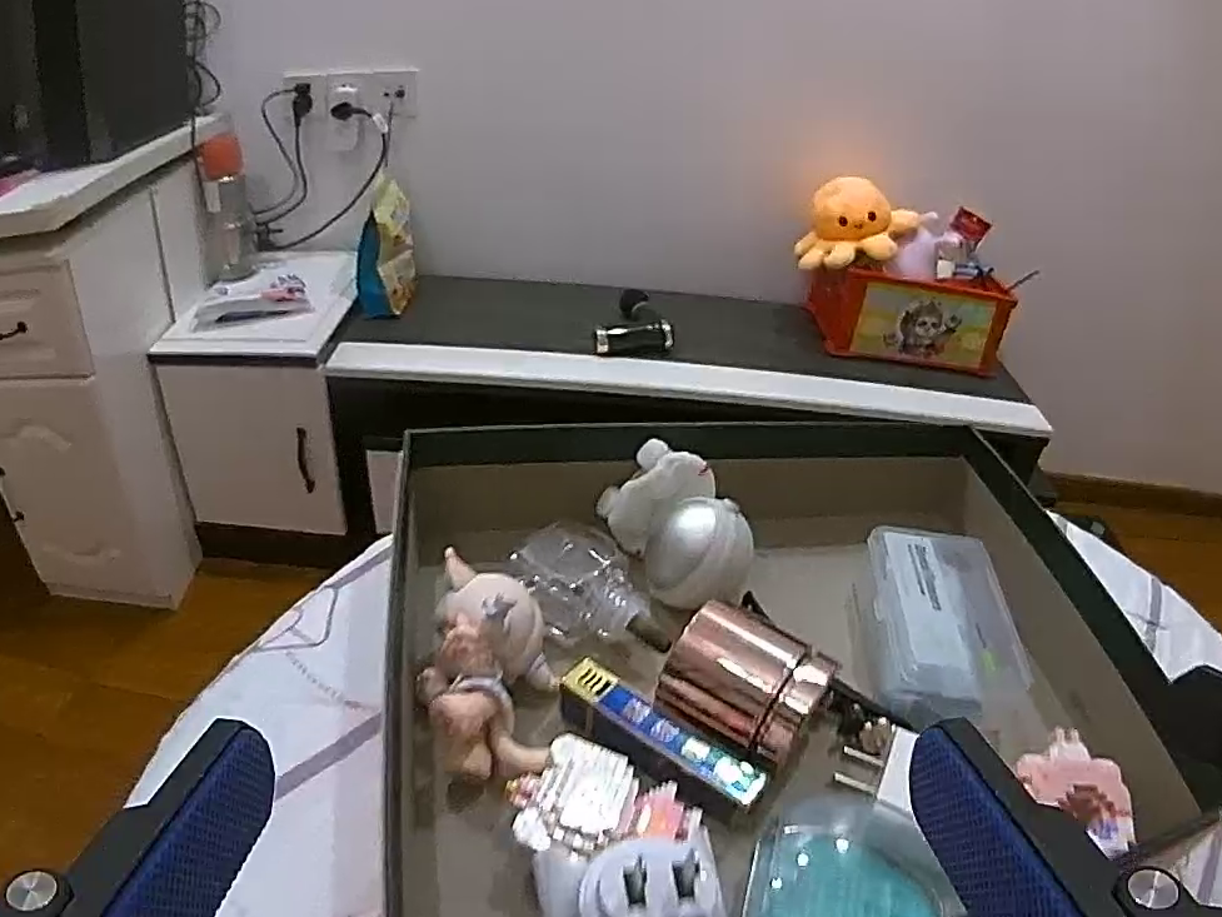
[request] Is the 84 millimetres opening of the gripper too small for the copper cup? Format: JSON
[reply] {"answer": false}
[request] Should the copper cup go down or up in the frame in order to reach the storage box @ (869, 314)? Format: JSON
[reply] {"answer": "up"}
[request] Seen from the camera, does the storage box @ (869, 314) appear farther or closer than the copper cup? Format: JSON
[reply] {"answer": "farther"}
